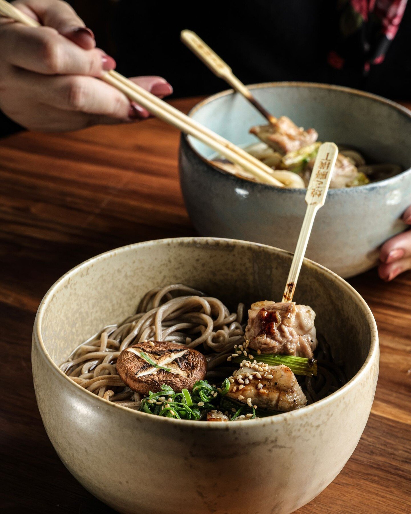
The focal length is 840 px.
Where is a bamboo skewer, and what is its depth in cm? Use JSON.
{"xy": [312, 208], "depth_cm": 43.5}
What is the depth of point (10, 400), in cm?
42.5
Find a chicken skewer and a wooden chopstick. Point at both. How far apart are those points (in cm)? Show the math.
Chicken skewer: pixel (282, 319), depth ≈ 39.7 cm
Wooden chopstick: pixel (187, 126), depth ≈ 51.2 cm
Gap across the image ≈ 11.9 cm
Depth gap = 51.2 - 39.7 = 11.5 cm
Straight-line distance = sqrt(gap across the image^2 + depth gap^2) = sqrt(11.9^2 + 11.5^2) = 16.5 cm
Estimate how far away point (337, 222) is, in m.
0.466
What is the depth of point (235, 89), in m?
0.593
